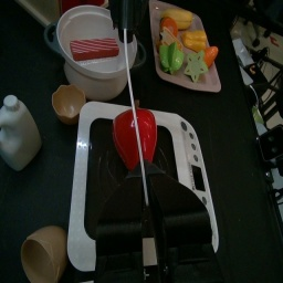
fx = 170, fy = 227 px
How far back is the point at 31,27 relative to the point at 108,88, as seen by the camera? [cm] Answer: About 4.5 centimeters
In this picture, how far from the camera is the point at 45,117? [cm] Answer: About 21.6 centimeters
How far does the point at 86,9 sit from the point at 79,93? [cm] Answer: About 10.2 centimeters
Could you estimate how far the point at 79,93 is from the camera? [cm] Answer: About 21.7 centimeters
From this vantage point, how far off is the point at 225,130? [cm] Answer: About 29.3 centimeters
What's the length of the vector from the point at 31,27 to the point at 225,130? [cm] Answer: About 33.9 centimeters
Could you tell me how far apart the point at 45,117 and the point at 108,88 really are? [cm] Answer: About 8.4 centimeters
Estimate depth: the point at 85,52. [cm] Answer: About 24.0 centimeters
